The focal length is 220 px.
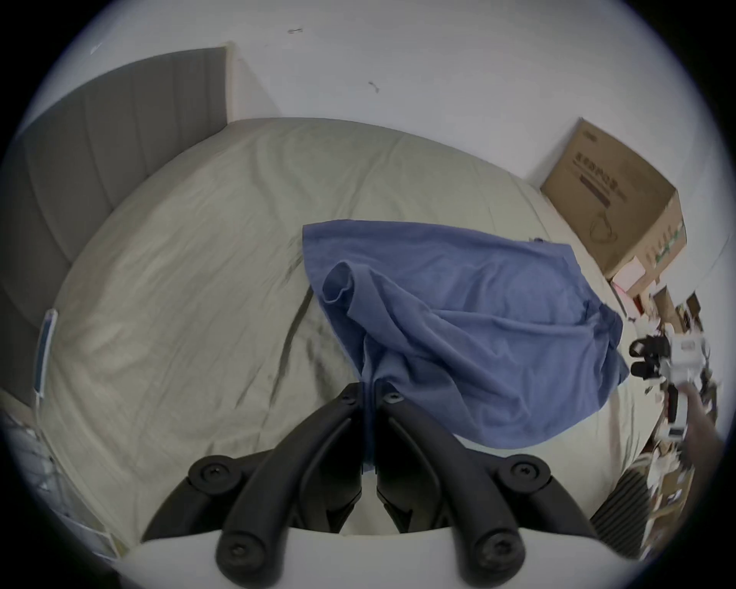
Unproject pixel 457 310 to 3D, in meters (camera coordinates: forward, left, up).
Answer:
(0.222, -0.096, -0.016)

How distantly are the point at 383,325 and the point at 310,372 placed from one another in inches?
2.89

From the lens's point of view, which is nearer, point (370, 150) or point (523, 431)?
point (523, 431)

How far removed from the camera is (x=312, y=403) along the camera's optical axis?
0.516 ft

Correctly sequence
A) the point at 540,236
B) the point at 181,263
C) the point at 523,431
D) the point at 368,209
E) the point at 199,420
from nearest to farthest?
the point at 199,420 → the point at 523,431 → the point at 181,263 → the point at 368,209 → the point at 540,236

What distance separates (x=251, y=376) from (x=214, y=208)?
269mm

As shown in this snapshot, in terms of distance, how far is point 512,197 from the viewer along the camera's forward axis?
54.3 cm

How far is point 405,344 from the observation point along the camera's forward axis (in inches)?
6.89

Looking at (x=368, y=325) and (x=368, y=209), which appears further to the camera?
(x=368, y=209)

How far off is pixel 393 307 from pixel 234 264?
18.3cm

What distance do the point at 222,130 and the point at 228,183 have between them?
543 millimetres

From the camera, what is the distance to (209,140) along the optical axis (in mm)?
458

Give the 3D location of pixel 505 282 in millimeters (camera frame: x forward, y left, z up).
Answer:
(257, -184, 17)

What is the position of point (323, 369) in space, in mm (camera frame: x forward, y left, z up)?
(175, 38, -63)

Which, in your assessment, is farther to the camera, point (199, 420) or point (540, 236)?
point (540, 236)

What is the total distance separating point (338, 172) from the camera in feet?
1.232

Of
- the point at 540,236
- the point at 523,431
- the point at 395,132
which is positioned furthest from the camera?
the point at 395,132

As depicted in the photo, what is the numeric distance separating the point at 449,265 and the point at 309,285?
6.42 inches

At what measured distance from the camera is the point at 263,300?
20.0cm

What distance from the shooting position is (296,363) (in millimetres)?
174

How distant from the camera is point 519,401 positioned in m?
0.172

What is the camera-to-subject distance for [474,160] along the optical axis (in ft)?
2.292

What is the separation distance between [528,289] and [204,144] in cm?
88.0
